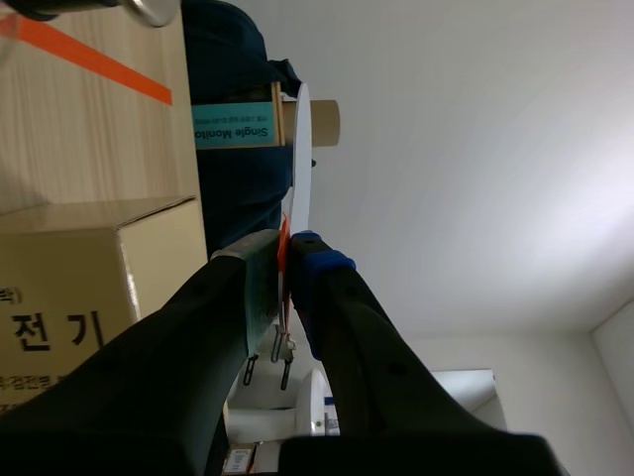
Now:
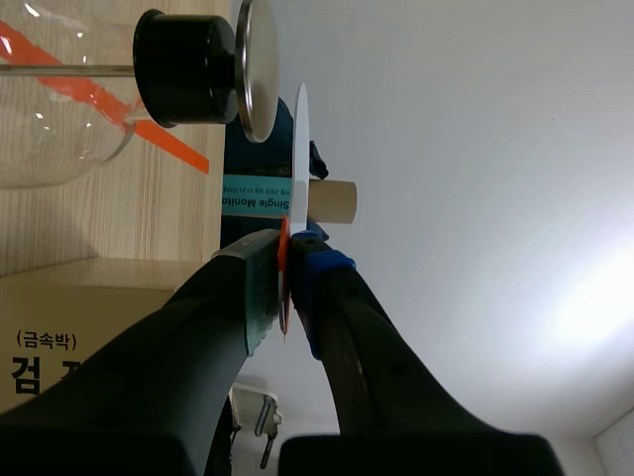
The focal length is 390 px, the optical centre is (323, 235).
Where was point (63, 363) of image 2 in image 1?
[14, 318]
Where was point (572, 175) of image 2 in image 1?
[571, 69]
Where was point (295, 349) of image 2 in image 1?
hidden
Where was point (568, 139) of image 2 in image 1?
[567, 28]
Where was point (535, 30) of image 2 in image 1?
out of view
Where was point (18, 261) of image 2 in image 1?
out of view
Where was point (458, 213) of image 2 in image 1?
[451, 125]
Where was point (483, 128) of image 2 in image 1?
[474, 26]
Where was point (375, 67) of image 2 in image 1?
out of view
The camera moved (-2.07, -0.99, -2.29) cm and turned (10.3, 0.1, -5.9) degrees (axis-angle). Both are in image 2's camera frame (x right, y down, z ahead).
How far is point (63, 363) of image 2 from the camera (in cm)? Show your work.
Match in image 1: (14, 318)
Lens distortion: small
With the camera's turn undone = (14, 318) rotated by (-10.3, -0.1, 5.9) degrees = (-13, 360)
Shift in x = -13 - 63 = -76 px
Pixels from centre = -13 - 323 = -336 px
Depth = (focal length * move right - pixels from centre * move ahead) / shift = (390 * (-2.07) - (-336) * (-2.29)) / (-76) = (-807.3 - 769.44) / (-76) = -1576.74 / (-76) = 20.7 cm
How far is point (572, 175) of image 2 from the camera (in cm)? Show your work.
Match in image 1: (571, 69)
Lens distortion: small
With the camera's turn undone = (571, 69) rotated by (-10.3, -0.1, 5.9) degrees = (569, 171)
Shift in y = 171 - 175 = -4 px, too small to triangulate
Depth ~ 118.9 cm
